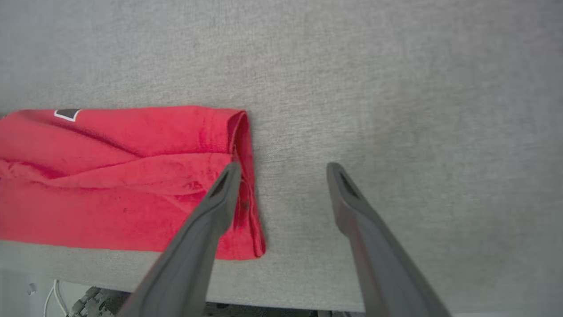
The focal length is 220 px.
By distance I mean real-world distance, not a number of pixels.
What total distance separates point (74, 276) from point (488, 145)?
1.197ft

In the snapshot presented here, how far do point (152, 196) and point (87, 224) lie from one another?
3.16 inches

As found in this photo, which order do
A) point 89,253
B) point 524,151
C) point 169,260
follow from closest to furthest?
point 169,260, point 524,151, point 89,253

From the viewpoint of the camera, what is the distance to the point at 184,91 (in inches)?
6.43

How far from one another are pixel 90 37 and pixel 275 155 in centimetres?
20.5

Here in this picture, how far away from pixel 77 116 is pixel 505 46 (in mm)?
310

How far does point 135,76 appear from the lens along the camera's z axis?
17.4 cm

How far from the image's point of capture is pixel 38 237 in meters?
0.210

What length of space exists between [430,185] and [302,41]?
12.2 cm

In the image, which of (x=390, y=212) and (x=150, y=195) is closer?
(x=390, y=212)

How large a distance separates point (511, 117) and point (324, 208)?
122 millimetres

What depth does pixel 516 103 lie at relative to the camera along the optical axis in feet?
0.398

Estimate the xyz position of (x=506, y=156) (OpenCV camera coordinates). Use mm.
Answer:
(130, -1, 122)

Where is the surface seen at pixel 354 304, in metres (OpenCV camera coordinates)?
(0.049, 0.099, 0.147)

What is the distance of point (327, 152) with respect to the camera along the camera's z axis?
5.66 inches

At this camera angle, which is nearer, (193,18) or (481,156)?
(481,156)

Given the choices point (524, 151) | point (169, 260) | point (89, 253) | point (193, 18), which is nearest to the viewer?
point (169, 260)

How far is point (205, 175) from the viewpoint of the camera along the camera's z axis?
5.67 inches

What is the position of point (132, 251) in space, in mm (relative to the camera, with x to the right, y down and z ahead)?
(-131, 82, 189)

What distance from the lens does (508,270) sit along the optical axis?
0.407 ft

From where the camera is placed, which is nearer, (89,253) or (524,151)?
(524,151)

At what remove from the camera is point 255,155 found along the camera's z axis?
15.4 cm

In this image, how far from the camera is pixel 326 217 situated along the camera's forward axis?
147 mm
